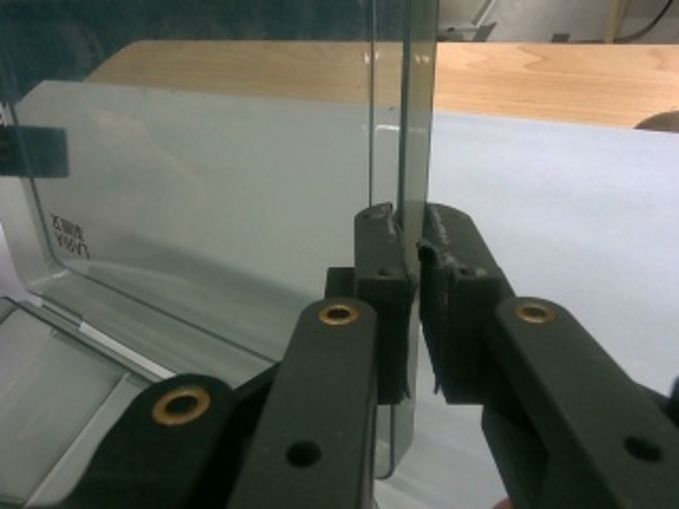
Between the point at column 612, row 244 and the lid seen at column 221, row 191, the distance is 152 mm.
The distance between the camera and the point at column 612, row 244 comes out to 178 mm.
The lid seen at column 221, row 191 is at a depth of 164 mm.
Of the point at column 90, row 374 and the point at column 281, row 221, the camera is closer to the point at column 281, row 221.
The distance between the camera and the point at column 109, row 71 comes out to 175 mm.
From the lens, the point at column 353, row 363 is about 63 mm away.
